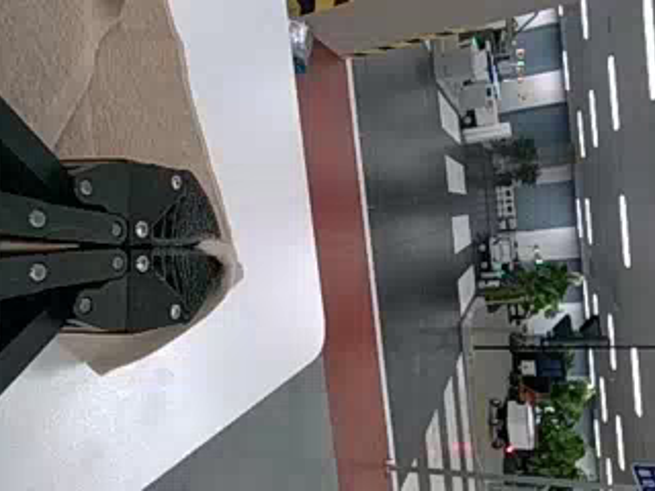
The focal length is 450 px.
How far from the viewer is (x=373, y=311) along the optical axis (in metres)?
3.190

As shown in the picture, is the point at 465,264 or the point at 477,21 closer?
the point at 477,21

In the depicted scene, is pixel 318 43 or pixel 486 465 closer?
pixel 318 43

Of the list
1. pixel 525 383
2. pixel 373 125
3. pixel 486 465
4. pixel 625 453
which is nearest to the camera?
pixel 373 125

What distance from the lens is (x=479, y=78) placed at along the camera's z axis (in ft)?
25.392

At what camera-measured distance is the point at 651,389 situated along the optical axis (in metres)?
6.426

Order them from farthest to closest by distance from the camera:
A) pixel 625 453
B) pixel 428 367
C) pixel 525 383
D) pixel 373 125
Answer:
pixel 525 383, pixel 625 453, pixel 428 367, pixel 373 125

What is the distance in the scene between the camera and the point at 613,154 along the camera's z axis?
7773mm

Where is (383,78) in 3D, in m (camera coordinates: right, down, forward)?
(0.511, -1.501, 3.957)

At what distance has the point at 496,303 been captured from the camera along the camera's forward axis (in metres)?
8.439

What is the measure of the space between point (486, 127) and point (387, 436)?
7.104 metres

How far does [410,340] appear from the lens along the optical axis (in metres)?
3.999

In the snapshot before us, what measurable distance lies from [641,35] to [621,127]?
1856mm

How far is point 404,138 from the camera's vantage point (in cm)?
442.8

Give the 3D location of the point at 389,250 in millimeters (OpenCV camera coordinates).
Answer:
(527, 43, 3685)

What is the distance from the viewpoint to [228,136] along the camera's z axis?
1.418 feet

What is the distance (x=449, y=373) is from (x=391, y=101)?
3.264 metres

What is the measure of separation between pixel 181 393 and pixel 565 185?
14.912 meters

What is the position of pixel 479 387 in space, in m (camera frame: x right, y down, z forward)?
(2.537, 2.368, 7.174)

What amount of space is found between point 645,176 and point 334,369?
5.786 m

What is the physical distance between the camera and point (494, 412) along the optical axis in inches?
305.13

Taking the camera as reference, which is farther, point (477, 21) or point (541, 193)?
point (541, 193)

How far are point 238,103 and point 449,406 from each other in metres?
5.279
